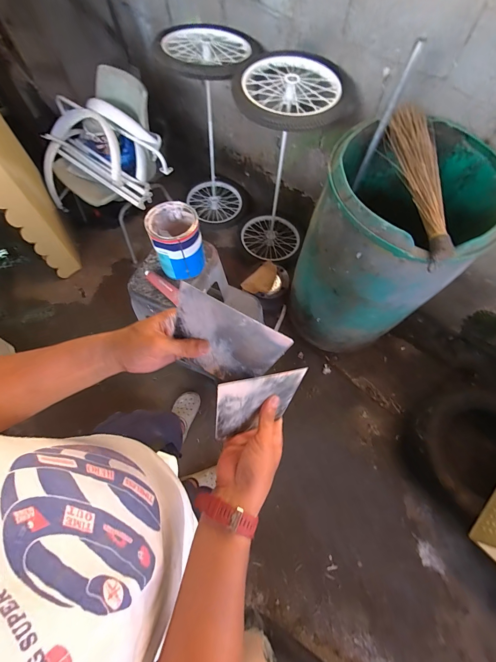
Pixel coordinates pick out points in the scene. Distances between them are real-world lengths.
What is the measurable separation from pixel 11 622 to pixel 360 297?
105.9cm

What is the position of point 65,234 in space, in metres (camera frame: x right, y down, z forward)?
(-1.121, -0.594, 1.772)

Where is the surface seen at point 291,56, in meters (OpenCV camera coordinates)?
(0.170, -1.063, 1.118)

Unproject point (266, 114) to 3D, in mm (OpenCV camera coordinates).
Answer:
(67, -782, 1042)

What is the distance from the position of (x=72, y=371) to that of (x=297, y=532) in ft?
4.282

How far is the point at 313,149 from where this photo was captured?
145.7 cm

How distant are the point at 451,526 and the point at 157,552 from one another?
1.547 m

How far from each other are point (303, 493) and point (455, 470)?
2.164 ft

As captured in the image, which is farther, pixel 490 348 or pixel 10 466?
pixel 490 348

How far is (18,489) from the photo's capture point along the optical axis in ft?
0.804

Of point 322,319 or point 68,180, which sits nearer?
point 322,319

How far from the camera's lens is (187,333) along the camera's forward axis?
0.369m

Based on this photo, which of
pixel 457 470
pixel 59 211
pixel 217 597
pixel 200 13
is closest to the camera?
pixel 217 597

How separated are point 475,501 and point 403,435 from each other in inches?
13.28

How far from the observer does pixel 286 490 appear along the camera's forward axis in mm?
1352

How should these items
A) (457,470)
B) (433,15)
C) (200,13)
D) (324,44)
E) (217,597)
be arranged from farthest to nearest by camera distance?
1. (200,13)
2. (457,470)
3. (324,44)
4. (433,15)
5. (217,597)

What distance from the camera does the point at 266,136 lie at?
69.20 inches

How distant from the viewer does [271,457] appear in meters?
0.369

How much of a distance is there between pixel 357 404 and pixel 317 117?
49.09 inches

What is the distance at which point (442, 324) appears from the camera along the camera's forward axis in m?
1.604

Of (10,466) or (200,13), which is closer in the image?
(10,466)

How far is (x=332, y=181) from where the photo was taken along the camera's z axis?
873 millimetres

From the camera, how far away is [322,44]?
3.601 ft
